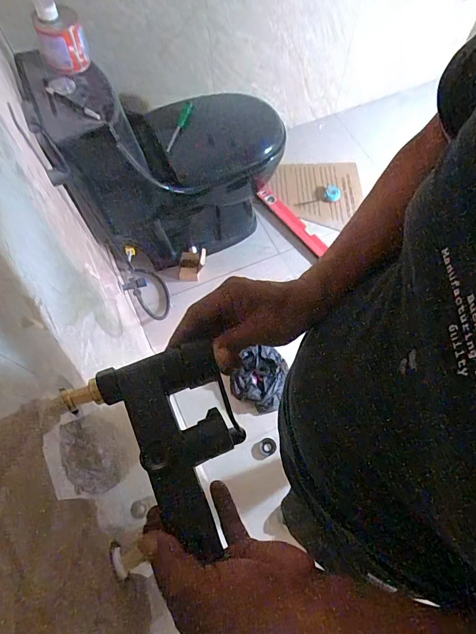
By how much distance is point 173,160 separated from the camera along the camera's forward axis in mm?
1123

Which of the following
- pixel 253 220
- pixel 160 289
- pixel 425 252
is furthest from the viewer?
pixel 253 220

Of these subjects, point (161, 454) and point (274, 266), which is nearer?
point (161, 454)

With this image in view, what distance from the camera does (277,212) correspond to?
1.566m

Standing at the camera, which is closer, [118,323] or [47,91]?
[47,91]

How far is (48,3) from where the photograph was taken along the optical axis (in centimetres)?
85.9

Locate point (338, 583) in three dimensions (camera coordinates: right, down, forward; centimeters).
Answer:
(7.6, 20.2, 26.8)

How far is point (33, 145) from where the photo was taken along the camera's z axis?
731 millimetres

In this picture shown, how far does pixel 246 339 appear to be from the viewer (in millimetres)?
366

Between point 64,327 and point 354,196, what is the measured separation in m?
1.476

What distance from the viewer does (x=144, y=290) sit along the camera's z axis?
1384 mm

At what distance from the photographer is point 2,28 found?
42.11 inches

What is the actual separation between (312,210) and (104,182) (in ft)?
2.873

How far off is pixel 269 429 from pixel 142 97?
3.902 ft

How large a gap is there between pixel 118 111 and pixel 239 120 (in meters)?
0.387

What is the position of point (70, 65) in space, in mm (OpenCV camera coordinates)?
(-385, -573, 927)

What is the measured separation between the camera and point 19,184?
20.51 inches

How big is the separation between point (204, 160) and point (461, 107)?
36.57 inches

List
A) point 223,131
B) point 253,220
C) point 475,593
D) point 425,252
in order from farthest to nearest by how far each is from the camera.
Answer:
point 253,220 → point 223,131 → point 425,252 → point 475,593

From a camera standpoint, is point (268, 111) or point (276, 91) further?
point (276, 91)

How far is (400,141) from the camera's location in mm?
2043

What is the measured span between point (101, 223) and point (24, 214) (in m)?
0.673

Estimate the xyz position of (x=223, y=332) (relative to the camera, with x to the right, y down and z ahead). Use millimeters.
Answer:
(-13, 16, 361)
